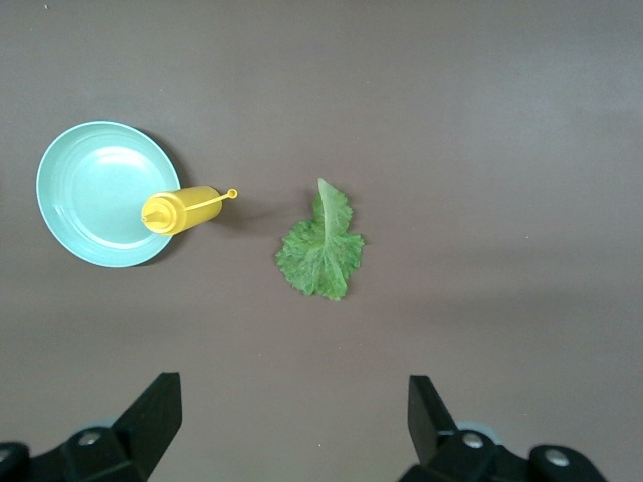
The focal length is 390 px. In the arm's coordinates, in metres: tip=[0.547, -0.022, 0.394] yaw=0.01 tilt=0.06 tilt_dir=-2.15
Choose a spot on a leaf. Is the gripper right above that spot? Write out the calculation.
Leaf: pixel (317, 258)
Where the gripper would land: (322, 241)
Error right in the image ≈ -0.006 m
Error up in the image ≈ -0.026 m
Image right, in the arm's axes = (cos(yaw), sin(yaw)) = (cos(0.01), sin(0.01)) = (1.000, 0.010)
Image up, in the arm's axes = (-sin(yaw), cos(yaw)) = (-0.010, 1.000)
Move = error right · image right + error up · image up = -0.006 · (1.000, 0.010) + (-0.026) · (-0.010, 1.000) = (-0.006, -0.026) m
New position = tip + move = (0.547, -0.022) + (-0.006, -0.026) = (0.541, -0.048) m
Length of the move = √((-0.006)² + (-0.026)²) = 0.027 m
Lined up (within 0.02 m)? 0.027 ≥ 0.02, so no
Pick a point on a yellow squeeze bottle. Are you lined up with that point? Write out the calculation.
Yellow squeeze bottle: pixel (171, 211)
Where the gripper would land: (322, 241)
Error right in the image ≈ -0.151 m
Error up in the image ≈ 0.055 m
Image right, in the arm's axes = (cos(yaw), sin(yaw)) = (cos(0.01), sin(0.01)) = (1.000, 0.010)
Image up, in the arm's axes = (-sin(yaw), cos(yaw)) = (-0.010, 1.000)
Move = error right · image right + error up · image up = -0.151 · (1.000, 0.010) + 0.055 · (-0.010, 1.000) = (-0.152, 0.053) m
New position = tip + move = (0.547, -0.022) + (-0.152, 0.053) = (0.395, 0.031) m
Length of the move = √((-0.152)² + 0.053²) = 0.161 m
Lined up (within 0.02 m)? 0.161 ≥ 0.02, so no
